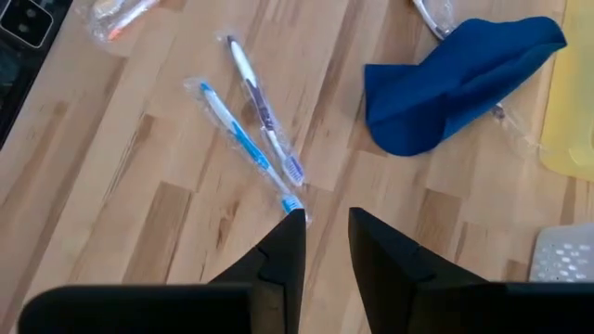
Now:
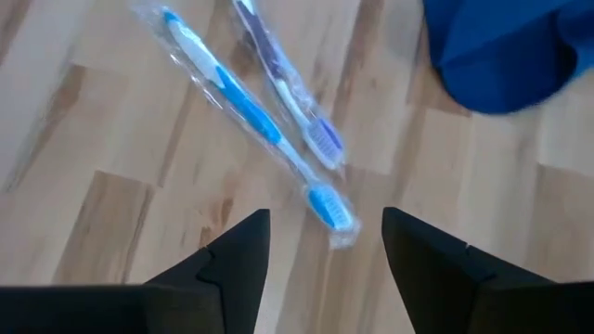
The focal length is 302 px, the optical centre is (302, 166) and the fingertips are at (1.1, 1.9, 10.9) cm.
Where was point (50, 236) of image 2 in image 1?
[135, 217]
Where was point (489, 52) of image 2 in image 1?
[402, 117]
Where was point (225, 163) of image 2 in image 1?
[235, 180]
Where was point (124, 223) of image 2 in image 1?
[176, 212]
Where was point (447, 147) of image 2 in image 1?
[370, 176]
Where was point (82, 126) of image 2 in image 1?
[152, 153]
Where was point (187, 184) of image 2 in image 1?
[213, 191]
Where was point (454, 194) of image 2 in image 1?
[371, 204]
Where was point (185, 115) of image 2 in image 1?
[212, 150]
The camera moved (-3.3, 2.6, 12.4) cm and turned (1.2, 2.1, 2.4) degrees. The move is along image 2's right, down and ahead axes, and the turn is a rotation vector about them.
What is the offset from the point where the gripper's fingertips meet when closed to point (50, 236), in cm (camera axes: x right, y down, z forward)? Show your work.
Same point in image 1: (135, 217)
Lens distortion: small
Corrected for the turn = (135, 217) rotated by (-1.2, -2.1, -2.4) degrees = (122, 232)
Shift in x = 122 - 50 = 72 px
Pixels from centre = 122 - 302 = -180 px
Depth = (focal length * move right - pixels from centre * move ahead) / shift = (302 * (-3.3) - (-180) * 12.4) / 72 = (-996.6 - (-2232)) / 72 = 1235.4 / 72 = 17.2 cm
Right of the camera: about -14.6 cm
Down from the camera: about 4.0 cm
From the fingertips = (right, down, depth) - fingertips = (-14.6, 4.0, 17.2) - (1.1, 1.9, 10.9) = (-15.7, 2.1, 6.3) cm
Would the fingertips close on that exact spot? no
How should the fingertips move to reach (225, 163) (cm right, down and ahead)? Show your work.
Same point in image 1: (235, 180)
Lens distortion: small
Corrected for the turn = (235, 180) rotated by (-1.2, -2.1, -2.4) degrees = (224, 190)
Shift in y = 190 - 163 = 27 px
Pixels from centre = 190 - 166 = 24 px
Depth = (focal length * move down - pixels from centre * move ahead) / shift = (302 * 2.6 - 24 * 12.4) / 27 = (785.2 - 297.6) / 27 = 487.6 / 27 = 18.1 cm
Right of the camera = (x - centre x) * depth / focal length = (225 - 302) * 18.1 / 302 = -4.6 cm
Down from the camera = (y - centre y) * depth / focal length = (163 - 166) * 18.1 / 302 = -0.2 cm
From the fingertips = (right, down, depth) - fingertips = (-4.6, -0.2, 18.1) - (1.1, 1.9, 10.9) = (-5.7, -2.1, 7.2) cm
Would the fingertips close on that exact spot? no
